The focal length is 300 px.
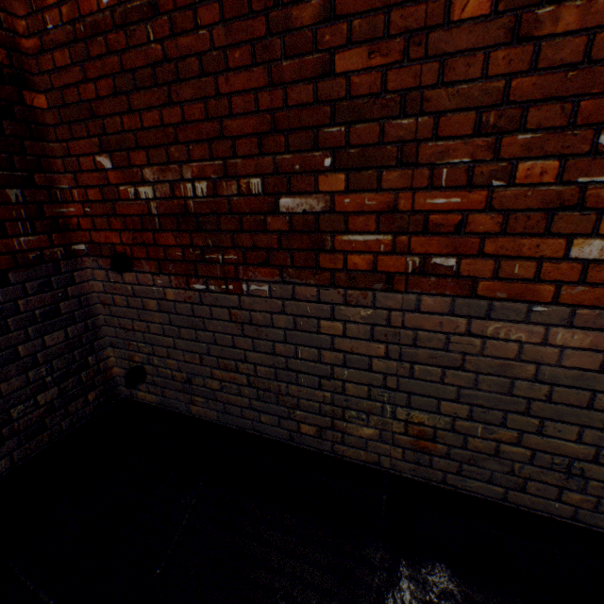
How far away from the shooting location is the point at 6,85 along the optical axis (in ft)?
6.04

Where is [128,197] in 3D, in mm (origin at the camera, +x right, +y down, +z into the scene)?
(-1158, -697, 2020)

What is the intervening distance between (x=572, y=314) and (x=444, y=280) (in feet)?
1.76

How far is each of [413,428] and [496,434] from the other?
42cm

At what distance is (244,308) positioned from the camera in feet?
6.42

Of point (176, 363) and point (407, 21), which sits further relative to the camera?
point (176, 363)

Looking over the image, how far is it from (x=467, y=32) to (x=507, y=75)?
0.22m

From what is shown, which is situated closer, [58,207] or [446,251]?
[446,251]

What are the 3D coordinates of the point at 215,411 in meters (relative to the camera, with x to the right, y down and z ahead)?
(-0.68, 0.87, 2.38)

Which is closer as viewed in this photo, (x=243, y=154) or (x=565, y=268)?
(x=565, y=268)

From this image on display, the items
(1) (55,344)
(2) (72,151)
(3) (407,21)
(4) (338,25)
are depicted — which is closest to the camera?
(3) (407,21)

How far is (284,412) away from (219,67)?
2075mm

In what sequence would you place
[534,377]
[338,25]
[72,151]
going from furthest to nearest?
[72,151] → [534,377] → [338,25]

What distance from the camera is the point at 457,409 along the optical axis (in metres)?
1.64

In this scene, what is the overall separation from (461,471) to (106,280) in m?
2.79

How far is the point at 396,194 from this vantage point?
1.42m

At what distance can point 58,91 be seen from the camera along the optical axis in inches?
77.0

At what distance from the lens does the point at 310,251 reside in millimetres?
1666

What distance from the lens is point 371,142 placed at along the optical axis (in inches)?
54.7

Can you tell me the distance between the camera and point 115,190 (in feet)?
6.70

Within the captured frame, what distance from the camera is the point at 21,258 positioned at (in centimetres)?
199

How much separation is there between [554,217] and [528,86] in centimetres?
51

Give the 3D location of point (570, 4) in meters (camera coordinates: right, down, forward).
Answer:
(0.92, -1.02, 1.04)
